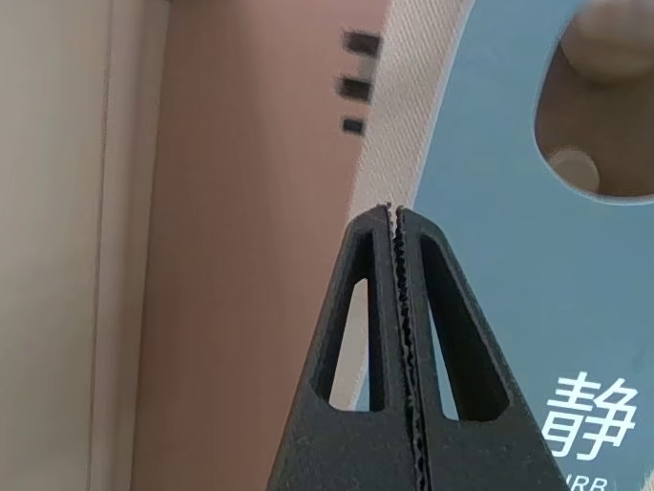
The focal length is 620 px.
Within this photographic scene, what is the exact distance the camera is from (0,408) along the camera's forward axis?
1.731ft

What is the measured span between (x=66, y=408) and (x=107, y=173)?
232 mm

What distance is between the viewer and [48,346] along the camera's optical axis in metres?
0.549

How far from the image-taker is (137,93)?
20.92 inches

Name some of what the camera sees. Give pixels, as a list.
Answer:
- light blue sign [625, 295]

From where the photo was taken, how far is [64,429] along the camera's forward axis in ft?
1.948

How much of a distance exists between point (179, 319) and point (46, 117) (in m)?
0.226

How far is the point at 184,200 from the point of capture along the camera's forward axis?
0.564 m

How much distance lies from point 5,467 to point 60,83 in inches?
13.54

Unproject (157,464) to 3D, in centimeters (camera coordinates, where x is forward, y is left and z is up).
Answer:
(67.4, 18.8, -24.1)

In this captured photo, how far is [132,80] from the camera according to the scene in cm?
52.0

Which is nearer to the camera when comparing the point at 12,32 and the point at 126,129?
the point at 12,32

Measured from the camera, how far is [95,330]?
1.937 ft

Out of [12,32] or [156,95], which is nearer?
[12,32]

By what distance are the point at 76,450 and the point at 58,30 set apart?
0.403 m

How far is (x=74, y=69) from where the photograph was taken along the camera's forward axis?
47.8 cm

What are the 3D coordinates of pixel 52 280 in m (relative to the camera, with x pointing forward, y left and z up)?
(0.531, 0.237, -0.030)
